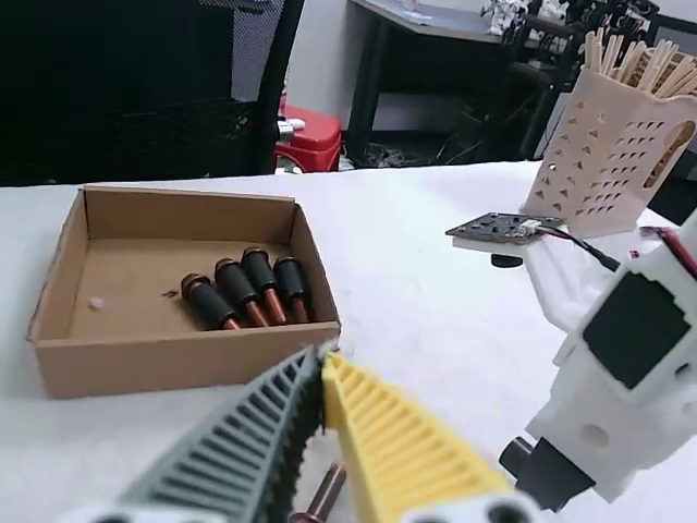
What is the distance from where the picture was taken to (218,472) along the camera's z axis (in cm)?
8.9

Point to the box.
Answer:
(163, 365)

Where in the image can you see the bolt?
(323, 497)
